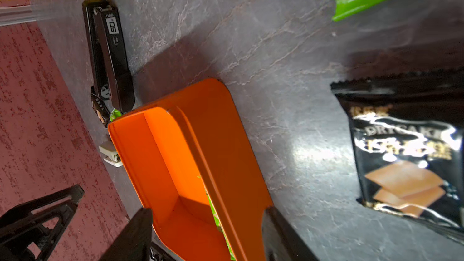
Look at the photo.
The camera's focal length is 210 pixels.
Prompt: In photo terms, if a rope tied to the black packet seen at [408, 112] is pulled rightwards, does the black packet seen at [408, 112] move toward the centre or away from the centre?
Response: away from the centre

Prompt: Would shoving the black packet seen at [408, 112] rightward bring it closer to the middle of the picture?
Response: no

